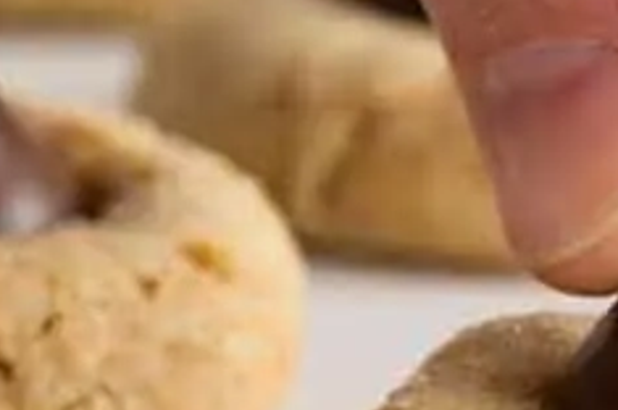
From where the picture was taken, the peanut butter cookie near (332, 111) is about 44 centimeters away.
